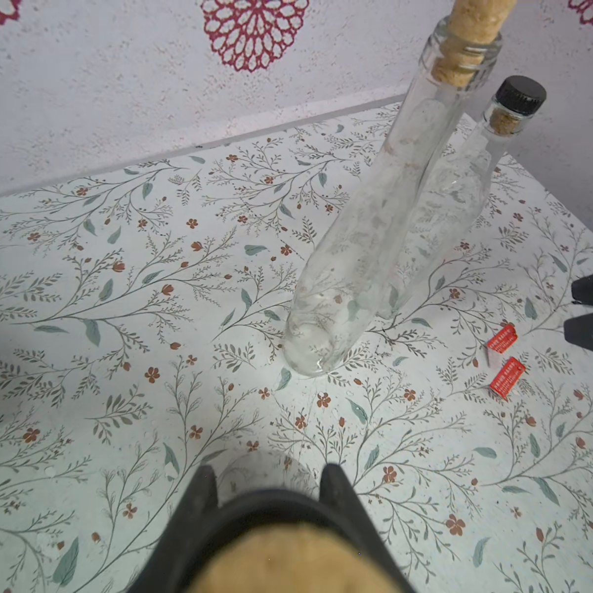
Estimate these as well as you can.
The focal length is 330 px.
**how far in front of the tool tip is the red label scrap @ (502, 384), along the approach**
About 24.9cm, forward only.

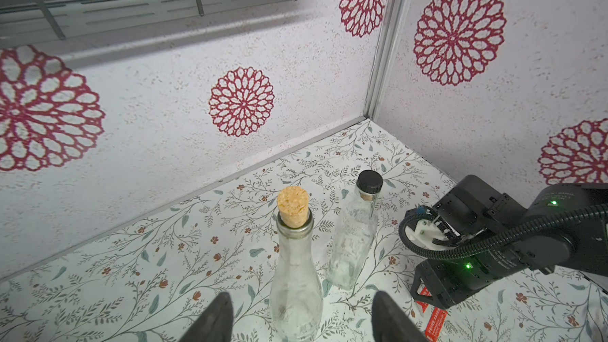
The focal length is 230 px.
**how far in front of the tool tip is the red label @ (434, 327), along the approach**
About 17.7cm, forward only.

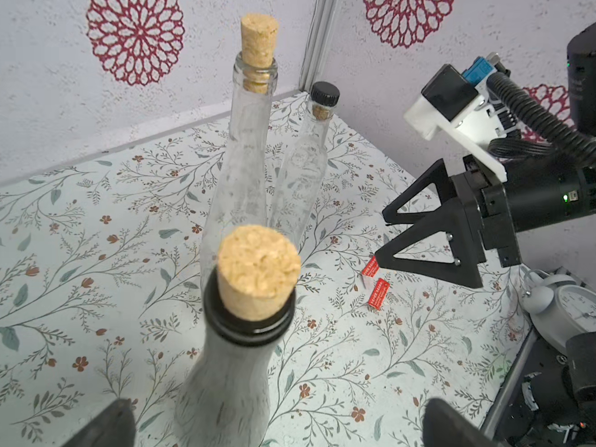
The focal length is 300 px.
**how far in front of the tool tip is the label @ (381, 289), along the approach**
About 34.8cm, forward only.

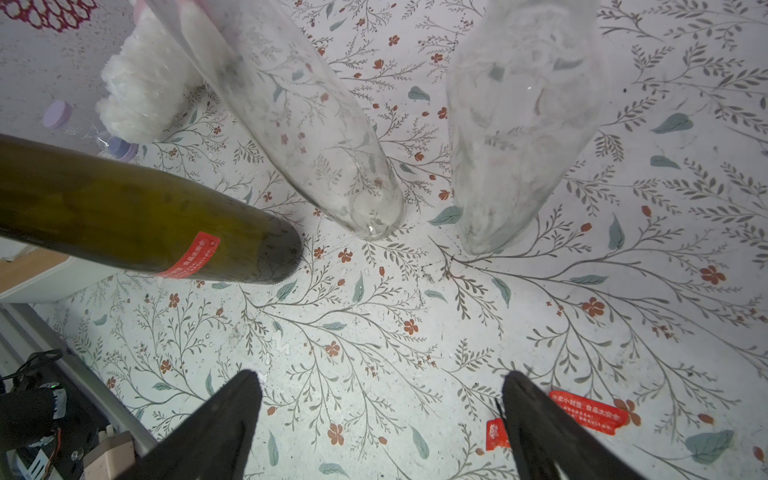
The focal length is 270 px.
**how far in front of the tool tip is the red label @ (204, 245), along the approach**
About 12.7cm, forward only.

